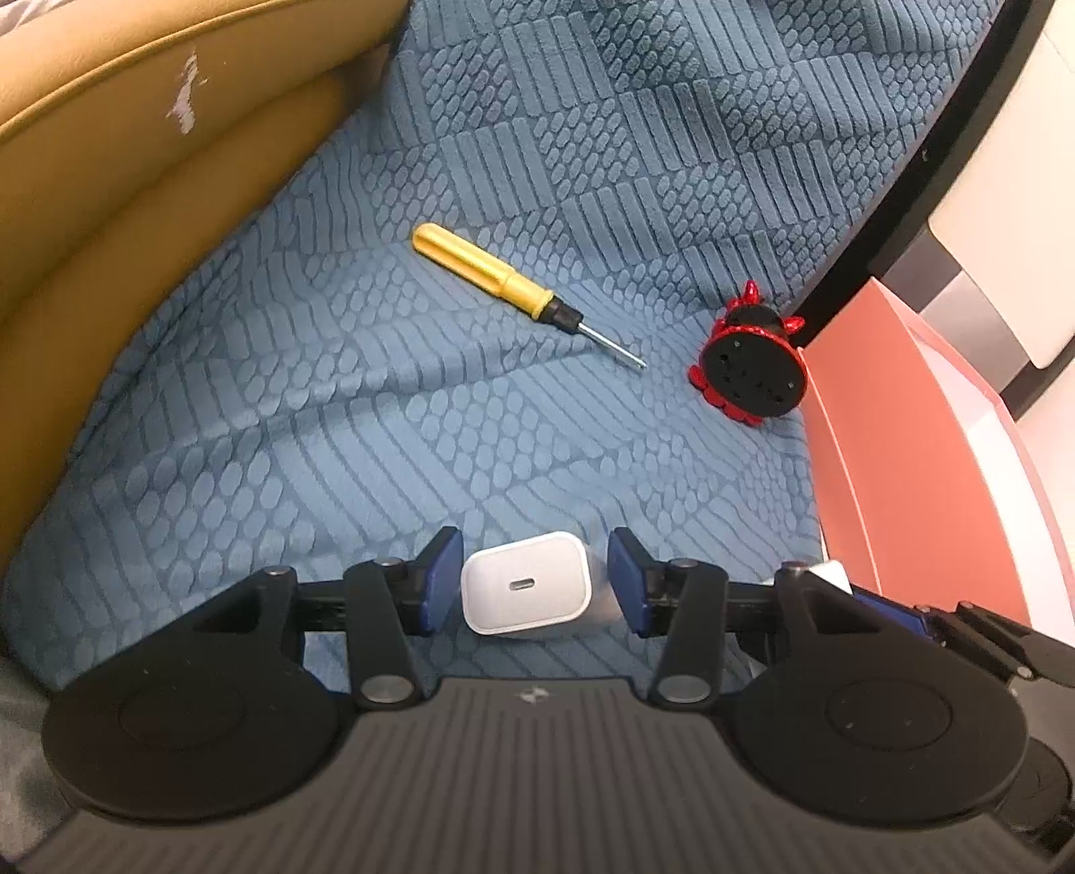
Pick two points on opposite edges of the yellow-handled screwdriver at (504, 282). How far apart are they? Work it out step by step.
True span ≈ 17.1 cm
Edges: (415, 230), (645, 365)
Span in the image = √((645 − 415)² + (365 − 230)²) = 267 px
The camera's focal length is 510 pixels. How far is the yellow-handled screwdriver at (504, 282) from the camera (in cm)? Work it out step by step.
Depth = focal length × true span / span in the image = 510 × 17.1 / 267 = 32.7 cm
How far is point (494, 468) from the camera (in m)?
0.24
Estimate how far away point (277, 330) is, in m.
0.23
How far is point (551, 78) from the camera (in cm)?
28.3
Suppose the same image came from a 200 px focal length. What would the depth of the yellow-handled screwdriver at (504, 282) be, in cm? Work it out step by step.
Depth = focal length × true span / span in the image = 200 × 17.1 / 267 = 12.8 cm
